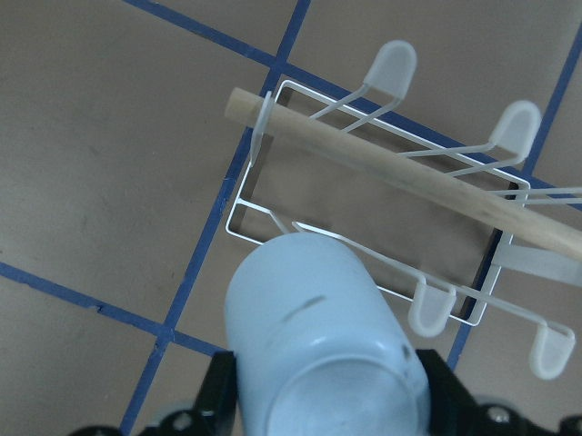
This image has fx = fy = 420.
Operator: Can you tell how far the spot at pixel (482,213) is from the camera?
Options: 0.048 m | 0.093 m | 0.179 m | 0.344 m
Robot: 0.179 m
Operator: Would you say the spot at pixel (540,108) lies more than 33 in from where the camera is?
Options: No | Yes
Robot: No
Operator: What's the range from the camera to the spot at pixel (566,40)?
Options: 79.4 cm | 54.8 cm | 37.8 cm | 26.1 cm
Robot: 37.8 cm
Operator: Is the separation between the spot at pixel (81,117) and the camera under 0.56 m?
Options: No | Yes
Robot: Yes
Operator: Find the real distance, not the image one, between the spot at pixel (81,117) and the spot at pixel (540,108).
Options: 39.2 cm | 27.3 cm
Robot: 39.2 cm
